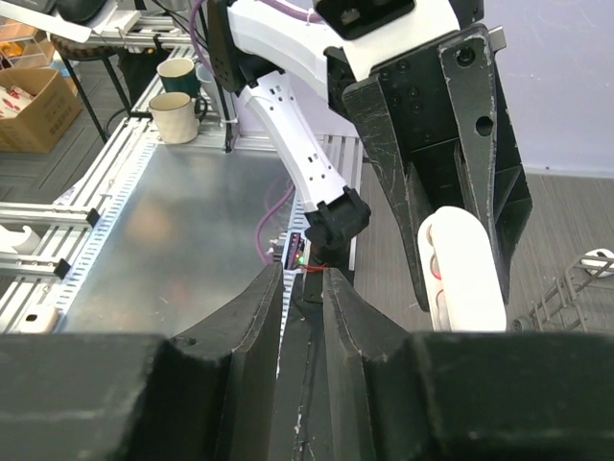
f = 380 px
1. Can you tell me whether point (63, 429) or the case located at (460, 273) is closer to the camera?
point (63, 429)
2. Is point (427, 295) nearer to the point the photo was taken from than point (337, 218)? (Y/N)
Y
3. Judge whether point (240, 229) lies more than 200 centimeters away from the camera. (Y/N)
N
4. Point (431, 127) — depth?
21 centimeters
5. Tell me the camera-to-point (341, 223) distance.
54 centimeters
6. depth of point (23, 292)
63 centimeters
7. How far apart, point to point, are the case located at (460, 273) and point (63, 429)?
15 centimeters
